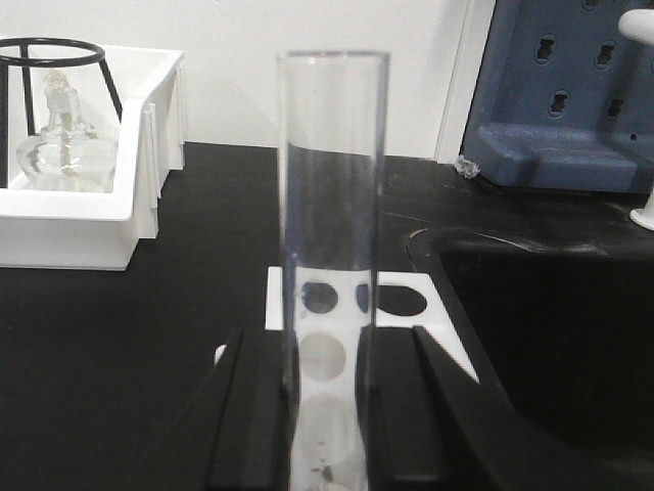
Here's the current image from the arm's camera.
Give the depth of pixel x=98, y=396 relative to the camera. Its depth is about 26 cm.
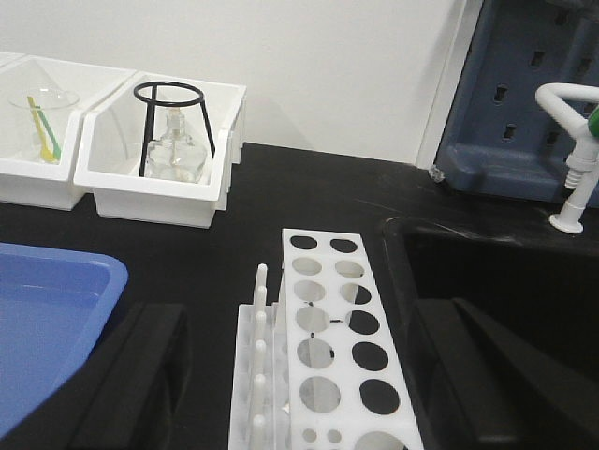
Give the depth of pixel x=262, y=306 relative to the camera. Its depth is about 35 cm.
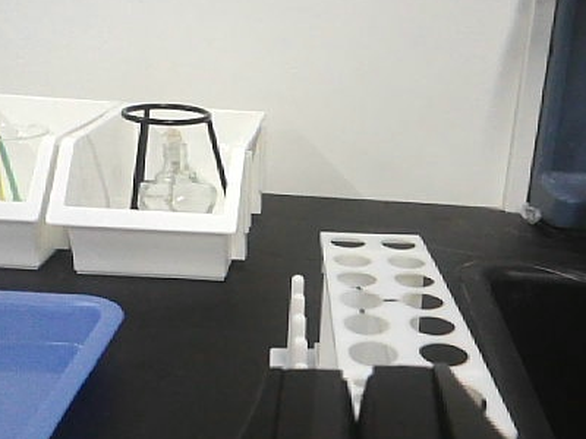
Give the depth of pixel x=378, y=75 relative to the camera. Its depth is about 84 cm.
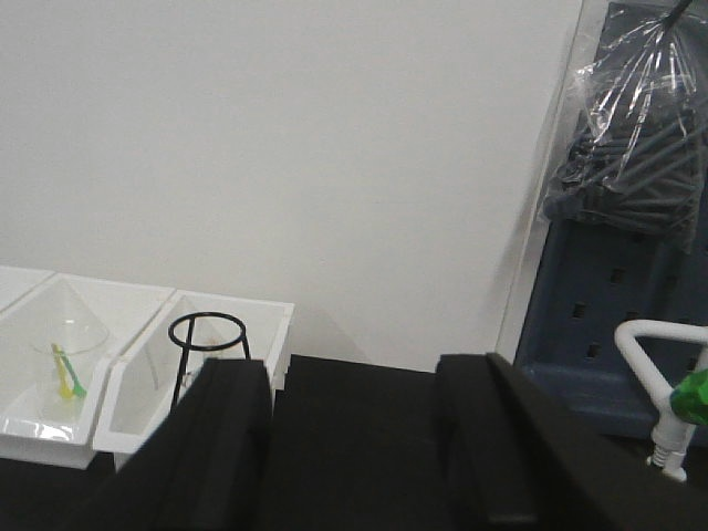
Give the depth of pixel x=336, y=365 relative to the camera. Its depth is about 79 cm.
